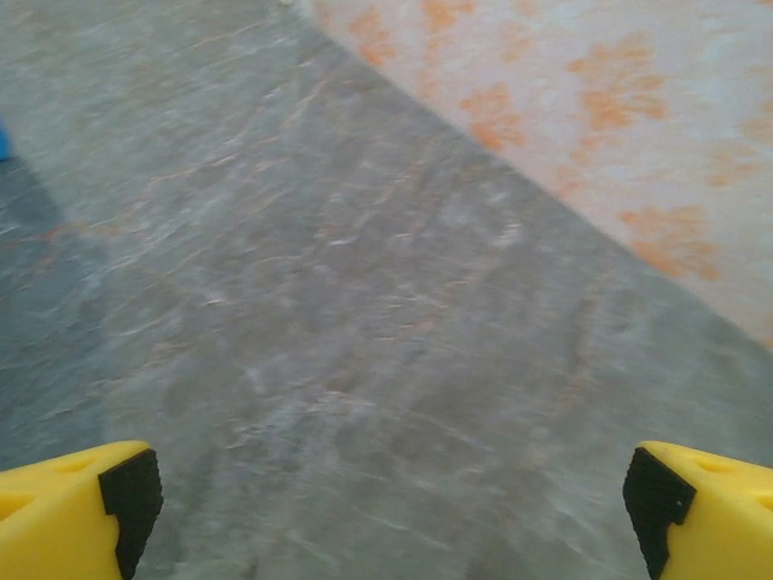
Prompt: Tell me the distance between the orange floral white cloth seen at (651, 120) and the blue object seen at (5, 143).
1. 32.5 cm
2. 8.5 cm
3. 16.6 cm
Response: 1. 32.5 cm

